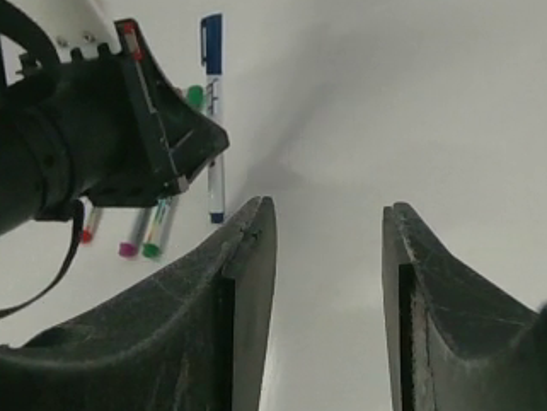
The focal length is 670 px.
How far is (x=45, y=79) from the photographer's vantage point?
327mm

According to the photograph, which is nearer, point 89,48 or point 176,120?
point 89,48

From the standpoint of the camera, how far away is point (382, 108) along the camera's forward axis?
444 mm

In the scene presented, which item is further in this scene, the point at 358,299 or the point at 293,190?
the point at 293,190

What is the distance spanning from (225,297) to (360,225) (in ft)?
1.050

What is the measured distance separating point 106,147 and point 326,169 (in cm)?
15.2

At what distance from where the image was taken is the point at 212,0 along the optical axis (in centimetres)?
59.1

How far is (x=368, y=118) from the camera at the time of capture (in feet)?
1.462

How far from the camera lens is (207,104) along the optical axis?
0.500 metres

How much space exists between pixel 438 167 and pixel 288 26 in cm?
19.5

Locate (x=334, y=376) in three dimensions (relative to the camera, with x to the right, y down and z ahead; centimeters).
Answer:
(3.4, 9.2, 37.6)

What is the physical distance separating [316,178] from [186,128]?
3.63 inches

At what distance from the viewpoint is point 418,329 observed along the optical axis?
0.077 meters

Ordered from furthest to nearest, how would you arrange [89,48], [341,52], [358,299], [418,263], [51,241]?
[51,241], [341,52], [358,299], [89,48], [418,263]

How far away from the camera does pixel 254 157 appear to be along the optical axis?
0.477 metres

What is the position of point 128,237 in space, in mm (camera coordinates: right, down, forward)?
(-102, 22, 499)

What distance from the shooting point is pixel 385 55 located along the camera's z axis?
464mm
